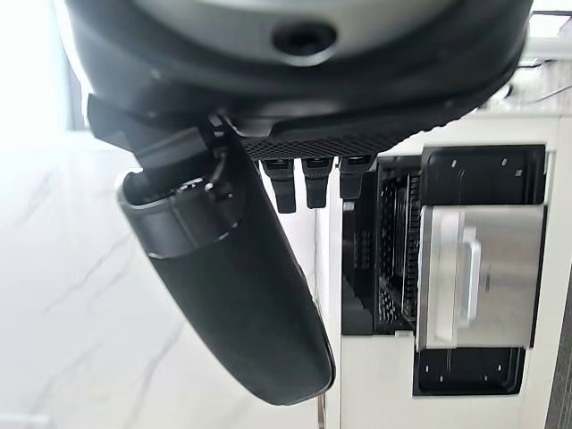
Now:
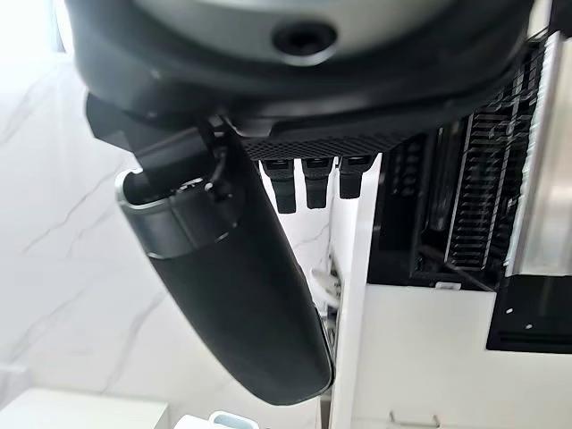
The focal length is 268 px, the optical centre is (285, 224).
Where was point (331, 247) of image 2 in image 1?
[317, 293]
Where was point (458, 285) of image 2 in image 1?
[411, 333]
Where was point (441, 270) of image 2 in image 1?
[397, 319]
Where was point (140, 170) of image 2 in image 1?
on the gripper
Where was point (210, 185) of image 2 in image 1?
on the gripper
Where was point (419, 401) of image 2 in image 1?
[381, 424]
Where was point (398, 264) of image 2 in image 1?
[365, 313]
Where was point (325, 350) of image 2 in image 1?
on the gripper
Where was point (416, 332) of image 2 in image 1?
[378, 366]
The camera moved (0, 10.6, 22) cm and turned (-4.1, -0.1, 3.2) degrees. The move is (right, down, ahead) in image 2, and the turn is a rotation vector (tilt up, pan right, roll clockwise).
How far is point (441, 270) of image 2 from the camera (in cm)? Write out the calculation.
Same point in image 1: (397, 319)
Lens distortion: small
With the camera's turn undone = (397, 319) rotated by (4.1, 0.1, -3.2) degrees = (400, 292)
Disparity in x = 400 − 441 = -41 px
Pixels from centre = 400 − 285 = 115 px
Depth = (focal length × move right − pixels from centre × move ahead) ÷ disparity = (268 × 0 − 115 × 22) ÷ (-41) = (0 − 2530) ÷ (-41) = -2530 ÷ (-41) = 61.7 cm
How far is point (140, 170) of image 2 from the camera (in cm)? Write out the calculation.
Same point in image 1: it moves with the camera, so can't triangulate
Depth by eye ≈ 5.7 cm
